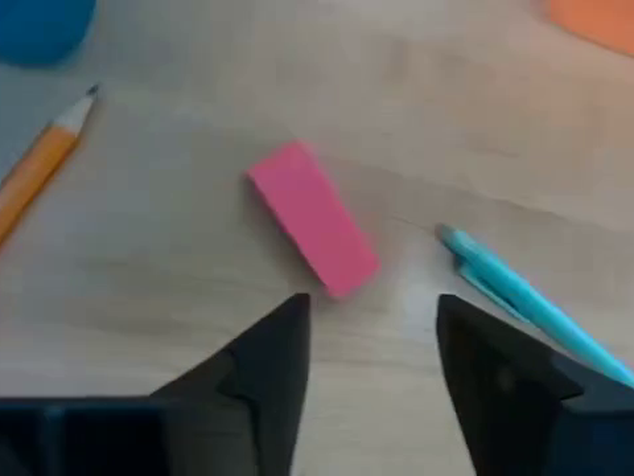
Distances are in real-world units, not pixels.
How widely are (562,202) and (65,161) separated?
0.17m

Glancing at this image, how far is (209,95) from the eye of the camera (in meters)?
0.12

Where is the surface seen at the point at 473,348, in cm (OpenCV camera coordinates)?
(3.0, 2.1, 7.9)

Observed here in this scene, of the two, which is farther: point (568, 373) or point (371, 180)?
point (371, 180)

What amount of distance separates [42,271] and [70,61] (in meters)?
0.06

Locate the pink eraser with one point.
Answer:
[311,218]

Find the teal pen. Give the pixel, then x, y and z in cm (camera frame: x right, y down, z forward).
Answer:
(544,317), at (8.7, 3.1, 15.8)

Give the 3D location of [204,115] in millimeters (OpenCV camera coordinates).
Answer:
(-32, -35, 126)

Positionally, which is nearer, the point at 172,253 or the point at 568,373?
the point at 568,373

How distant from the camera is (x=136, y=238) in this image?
0.412 feet

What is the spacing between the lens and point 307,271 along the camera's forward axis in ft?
0.45

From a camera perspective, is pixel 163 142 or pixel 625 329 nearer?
pixel 163 142

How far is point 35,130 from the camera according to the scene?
0.12m

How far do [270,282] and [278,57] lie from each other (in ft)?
0.22

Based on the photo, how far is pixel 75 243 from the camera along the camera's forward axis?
122 mm

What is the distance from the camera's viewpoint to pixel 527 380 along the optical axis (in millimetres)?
62

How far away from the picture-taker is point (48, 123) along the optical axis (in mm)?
118

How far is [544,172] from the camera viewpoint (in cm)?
15.4

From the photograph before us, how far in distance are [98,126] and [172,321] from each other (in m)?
0.06
